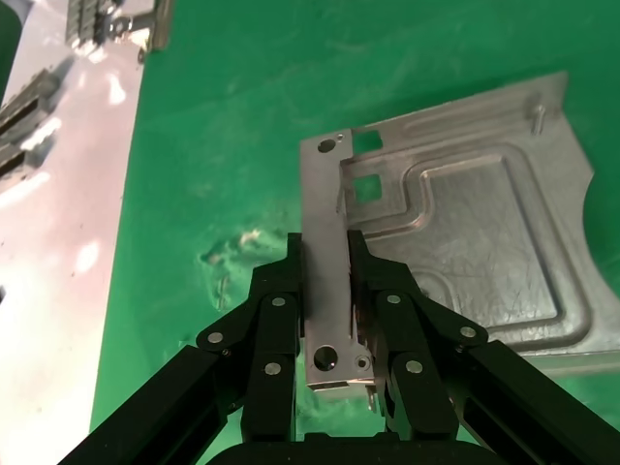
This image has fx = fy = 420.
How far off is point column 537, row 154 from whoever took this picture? 18.2 centimeters
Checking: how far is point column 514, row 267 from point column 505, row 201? 2.9 centimeters
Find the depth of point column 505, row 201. 18.0 centimeters
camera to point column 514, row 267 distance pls 16.9 centimeters
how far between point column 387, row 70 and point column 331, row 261 13.4 centimeters
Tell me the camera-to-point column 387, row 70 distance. 23.7 centimeters
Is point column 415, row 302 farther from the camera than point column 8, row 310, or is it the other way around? Point column 8, row 310
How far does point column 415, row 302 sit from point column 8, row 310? 56.4 centimeters
